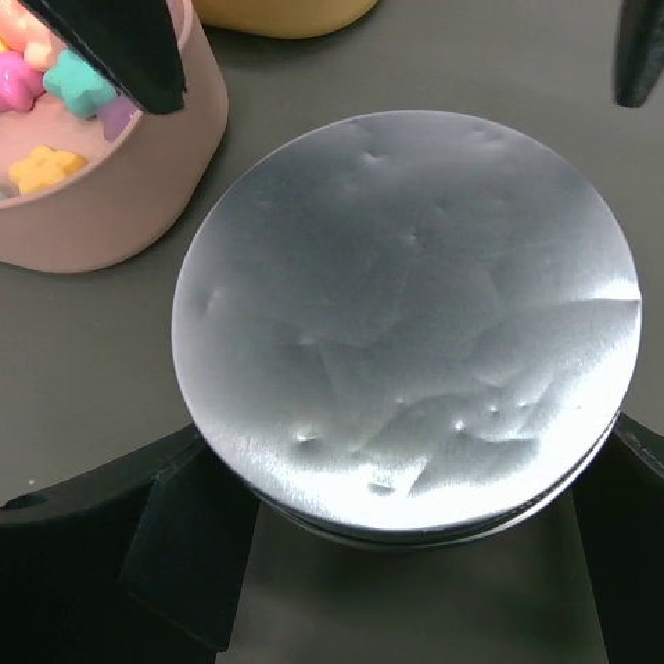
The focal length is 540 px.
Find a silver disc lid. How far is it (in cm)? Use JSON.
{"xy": [406, 325], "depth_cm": 9.0}
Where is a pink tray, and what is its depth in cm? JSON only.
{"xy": [92, 221], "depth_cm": 15.2}
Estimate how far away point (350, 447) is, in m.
0.083
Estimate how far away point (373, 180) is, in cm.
10.2
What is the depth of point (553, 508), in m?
0.142
